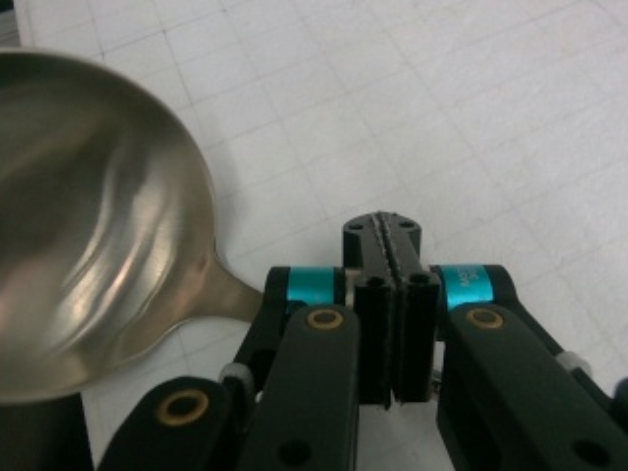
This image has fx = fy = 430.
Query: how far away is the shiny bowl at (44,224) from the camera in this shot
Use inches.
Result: The shiny bowl at (44,224) sits about 4.6 inches away.
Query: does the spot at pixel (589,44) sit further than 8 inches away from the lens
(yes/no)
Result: No.
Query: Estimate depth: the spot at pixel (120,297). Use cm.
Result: I'd estimate 11.6 centimeters.
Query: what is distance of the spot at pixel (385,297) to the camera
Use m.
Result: Estimated at 0.072 meters.
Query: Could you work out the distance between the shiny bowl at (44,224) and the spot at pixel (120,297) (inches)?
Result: ~1.1 inches
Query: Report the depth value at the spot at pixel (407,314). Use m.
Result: Estimated at 0.073 meters.
